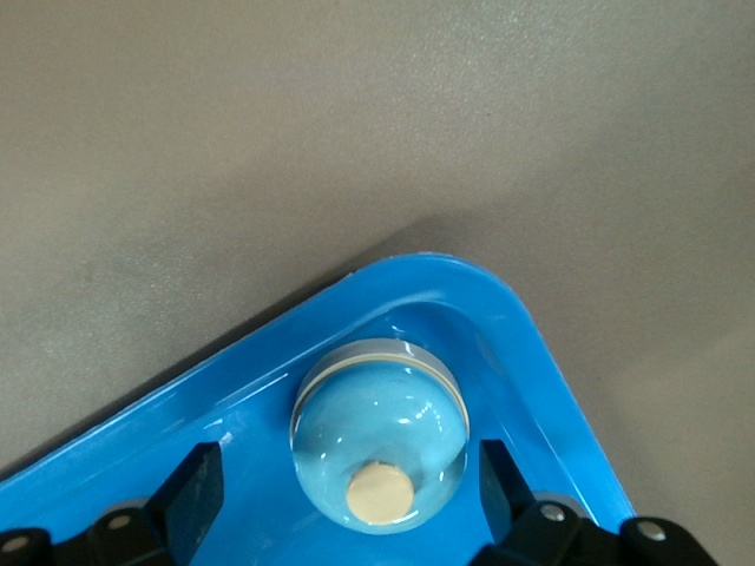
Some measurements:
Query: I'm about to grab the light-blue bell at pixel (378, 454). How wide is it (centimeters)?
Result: 5.9 centimeters
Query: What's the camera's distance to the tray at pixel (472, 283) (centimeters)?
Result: 13.0 centimeters
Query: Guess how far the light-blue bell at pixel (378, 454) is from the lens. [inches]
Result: 5.3 inches
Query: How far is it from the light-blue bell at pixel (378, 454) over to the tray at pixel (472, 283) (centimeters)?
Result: 5.8 centimeters
